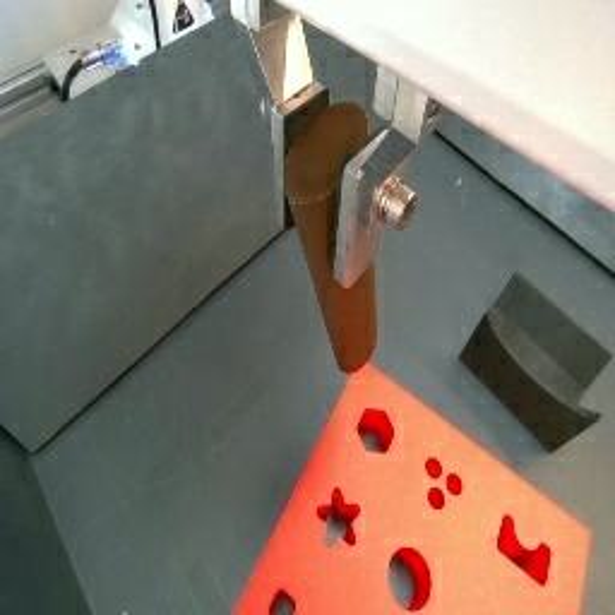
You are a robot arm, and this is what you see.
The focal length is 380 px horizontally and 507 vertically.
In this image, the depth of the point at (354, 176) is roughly 11 cm.
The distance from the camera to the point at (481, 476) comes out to 34 cm.
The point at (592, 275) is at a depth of 50 cm.
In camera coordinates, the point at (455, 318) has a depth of 47 cm.
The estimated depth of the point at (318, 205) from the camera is 12 cm.
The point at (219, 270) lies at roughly 47 cm from the camera.
